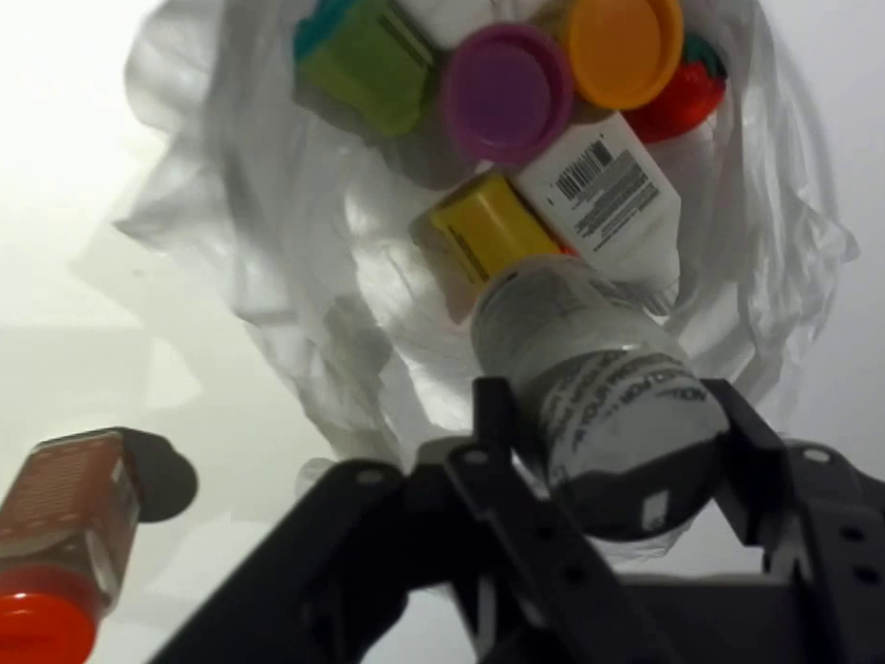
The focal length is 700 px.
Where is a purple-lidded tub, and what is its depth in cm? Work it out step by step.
Location: (508, 94)
Endpoints: (489, 27), (524, 163)
Span in pixels = √((524 − 489)² + (163 − 27)²) = 140 px
Actual span ≈ 5.2 cm
Distance = focal length × actual span / span in pixels = 700 × 5.2 / 140 = 26.0 cm
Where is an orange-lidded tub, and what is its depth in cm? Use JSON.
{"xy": [622, 41], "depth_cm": 27.1}
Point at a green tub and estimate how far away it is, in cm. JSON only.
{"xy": [369, 66], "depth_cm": 26.2}
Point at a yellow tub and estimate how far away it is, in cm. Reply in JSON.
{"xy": [493, 226], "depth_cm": 30.3}
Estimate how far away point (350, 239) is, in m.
0.32
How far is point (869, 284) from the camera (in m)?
0.43
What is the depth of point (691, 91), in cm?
30.1
